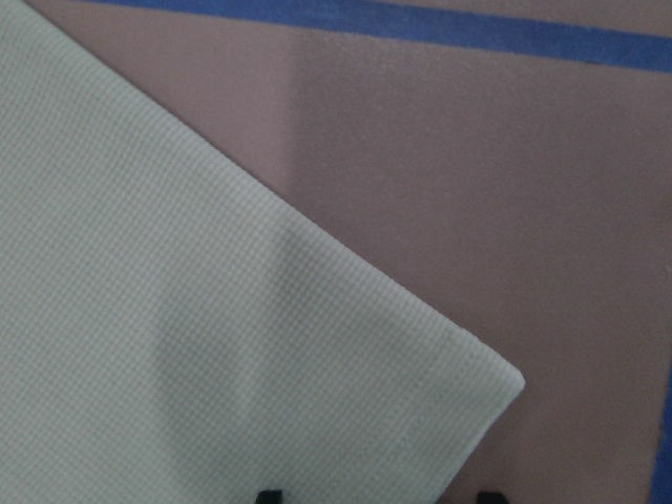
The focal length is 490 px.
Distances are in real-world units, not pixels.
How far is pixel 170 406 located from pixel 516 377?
10.5cm

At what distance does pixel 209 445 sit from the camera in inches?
5.86

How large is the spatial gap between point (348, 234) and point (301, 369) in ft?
0.142

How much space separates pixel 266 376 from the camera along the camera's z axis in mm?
148

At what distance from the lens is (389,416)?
145 mm

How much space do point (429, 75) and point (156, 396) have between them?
128mm

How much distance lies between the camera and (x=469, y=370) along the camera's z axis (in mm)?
143

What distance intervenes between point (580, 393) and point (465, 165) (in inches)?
3.00

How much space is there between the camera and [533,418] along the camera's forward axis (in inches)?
5.74

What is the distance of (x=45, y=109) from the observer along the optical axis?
0.149 m

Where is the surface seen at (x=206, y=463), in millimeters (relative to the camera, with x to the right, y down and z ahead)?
(-40, 66, 149)

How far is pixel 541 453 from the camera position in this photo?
0.146 metres

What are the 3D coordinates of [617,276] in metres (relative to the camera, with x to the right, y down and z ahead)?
(0.083, 0.008, 0.143)

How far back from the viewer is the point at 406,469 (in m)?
0.146

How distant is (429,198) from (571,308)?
0.174ft

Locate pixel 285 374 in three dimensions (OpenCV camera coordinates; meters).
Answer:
(-0.016, 0.038, 0.148)

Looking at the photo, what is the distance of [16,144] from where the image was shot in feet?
0.493
